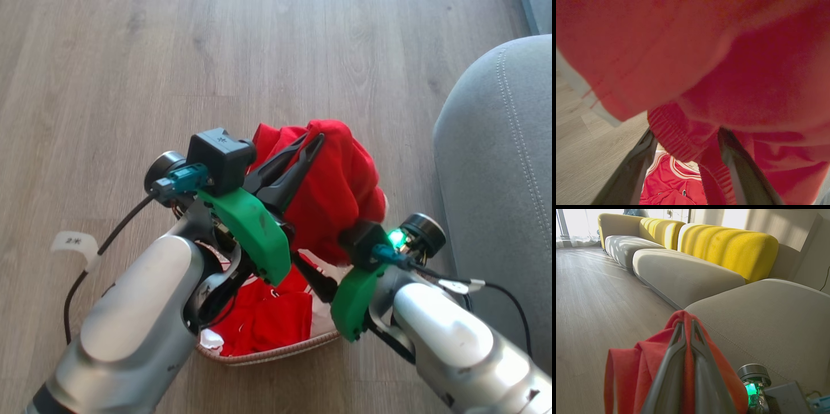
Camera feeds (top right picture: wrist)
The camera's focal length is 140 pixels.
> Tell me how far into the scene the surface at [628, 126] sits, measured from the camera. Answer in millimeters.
Its depth is about 621 millimeters.
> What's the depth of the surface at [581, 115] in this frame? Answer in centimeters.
Its depth is about 61.2 centimeters.
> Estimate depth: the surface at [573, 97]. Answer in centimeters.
Close to 71.2 centimeters.
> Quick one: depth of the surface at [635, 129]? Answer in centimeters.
It's 61.6 centimeters away.
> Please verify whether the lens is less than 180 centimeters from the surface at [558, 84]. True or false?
true
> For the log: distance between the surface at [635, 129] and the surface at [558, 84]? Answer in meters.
0.600 meters or so.
